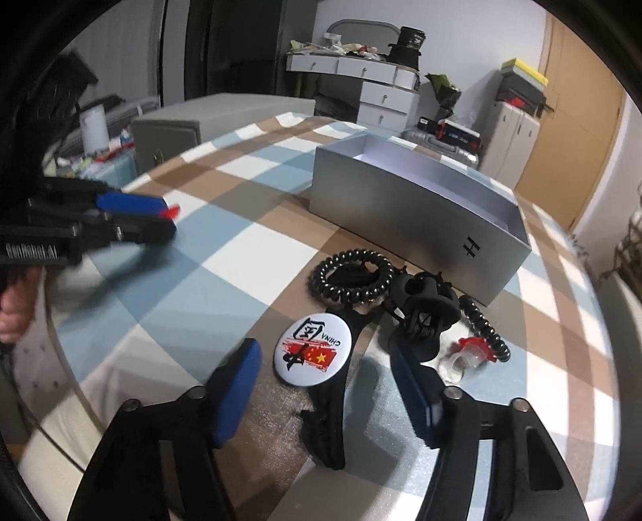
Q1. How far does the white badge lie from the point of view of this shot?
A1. 11.7cm.

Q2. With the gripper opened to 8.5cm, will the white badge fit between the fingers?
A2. Yes.

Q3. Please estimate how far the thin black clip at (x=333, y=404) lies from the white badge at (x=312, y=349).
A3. 2.9cm.

